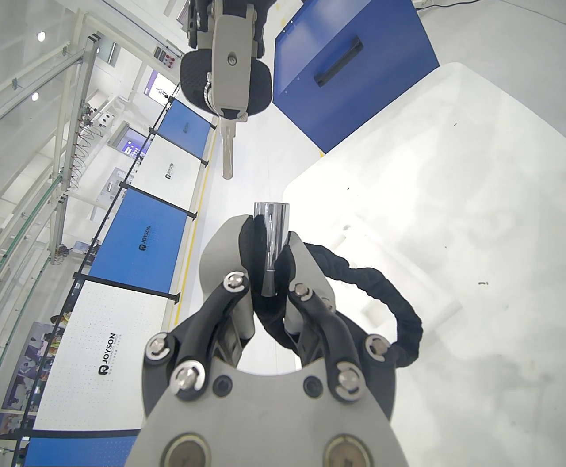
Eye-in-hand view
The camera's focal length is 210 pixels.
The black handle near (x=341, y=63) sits 53.2 centimetres from the camera.
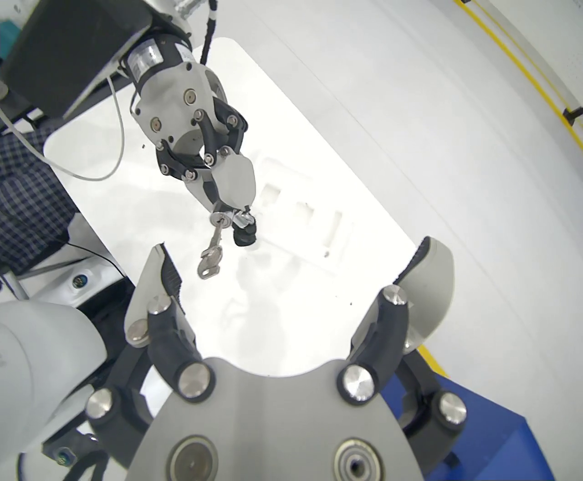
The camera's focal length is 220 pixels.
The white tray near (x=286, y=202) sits 52.6 centimetres from the camera.
